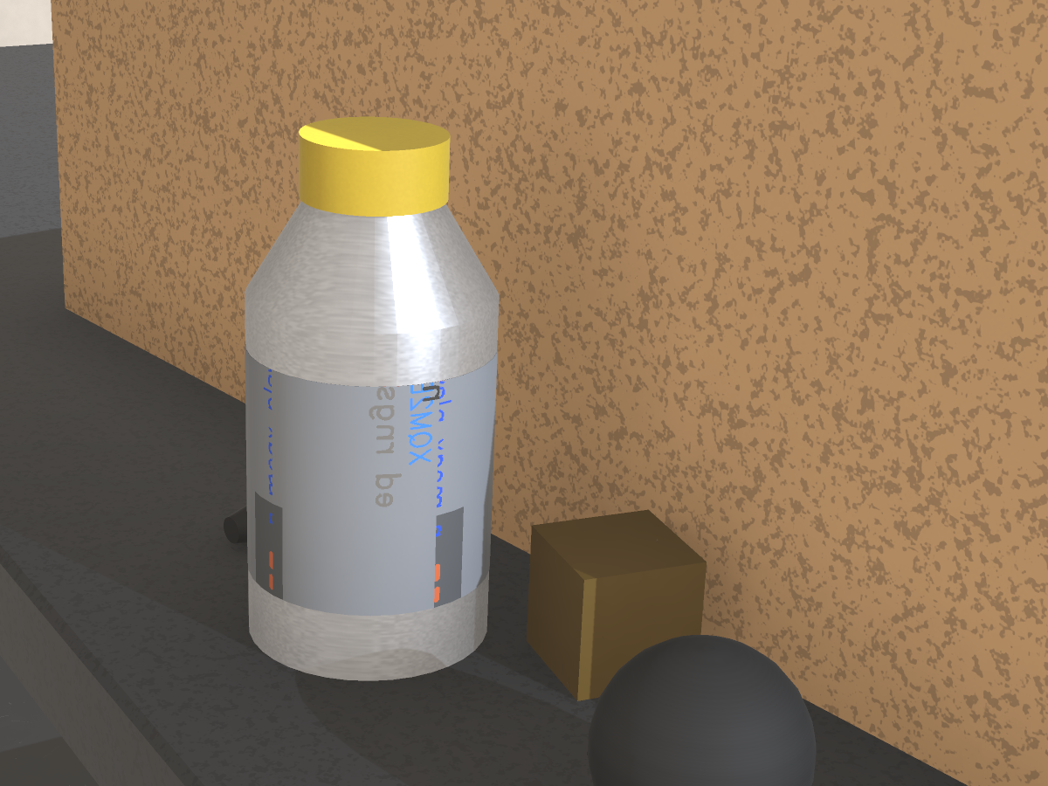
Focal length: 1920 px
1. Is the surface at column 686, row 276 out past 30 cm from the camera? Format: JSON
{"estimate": true}
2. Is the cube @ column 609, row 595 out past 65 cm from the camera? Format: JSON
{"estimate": false}
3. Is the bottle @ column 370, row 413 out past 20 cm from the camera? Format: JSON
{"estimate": true}
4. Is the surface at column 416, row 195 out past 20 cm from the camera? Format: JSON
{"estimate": true}
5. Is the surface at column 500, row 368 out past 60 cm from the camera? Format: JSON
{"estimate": false}
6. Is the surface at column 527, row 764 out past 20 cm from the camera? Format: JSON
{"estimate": true}
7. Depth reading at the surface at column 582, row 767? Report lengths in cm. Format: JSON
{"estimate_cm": 36.7}
